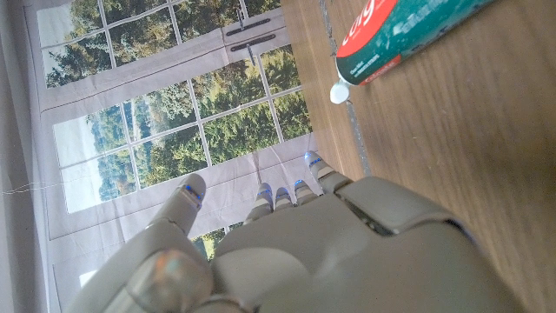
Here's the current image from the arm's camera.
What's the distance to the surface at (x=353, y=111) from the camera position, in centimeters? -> 23.7 cm.
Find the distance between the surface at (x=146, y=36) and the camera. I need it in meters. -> 0.554 m.
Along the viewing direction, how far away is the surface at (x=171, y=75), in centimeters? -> 53.8 cm.
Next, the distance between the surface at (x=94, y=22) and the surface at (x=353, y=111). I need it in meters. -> 0.771 m.
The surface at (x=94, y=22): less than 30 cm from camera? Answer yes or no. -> No.
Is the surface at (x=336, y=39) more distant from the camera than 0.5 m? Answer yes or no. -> No.
